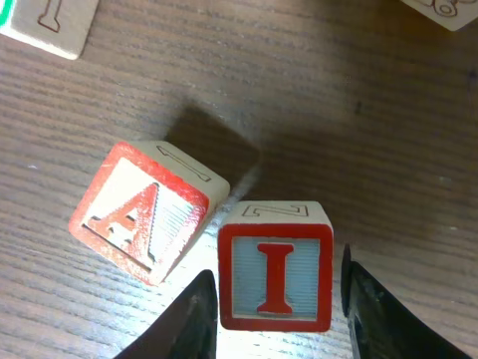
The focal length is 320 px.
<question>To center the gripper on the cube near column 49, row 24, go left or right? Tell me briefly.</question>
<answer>Going by the photo, left.</answer>
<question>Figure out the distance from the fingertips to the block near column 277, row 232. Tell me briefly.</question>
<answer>Close to 2.3 centimeters.</answer>
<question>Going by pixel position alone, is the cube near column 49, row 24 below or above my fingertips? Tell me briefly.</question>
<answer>In the shot, the cube near column 49, row 24 is above the fingertips.</answer>
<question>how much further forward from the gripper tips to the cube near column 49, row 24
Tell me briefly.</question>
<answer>Roughly 3.1 centimeters ahead of the tips.</answer>
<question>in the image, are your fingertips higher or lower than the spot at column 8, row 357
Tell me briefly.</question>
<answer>In the image, the fingertips appear higher than the spot at column 8, row 357.</answer>
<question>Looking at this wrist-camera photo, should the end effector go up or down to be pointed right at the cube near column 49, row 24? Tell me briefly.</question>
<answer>Direction: up.</answer>
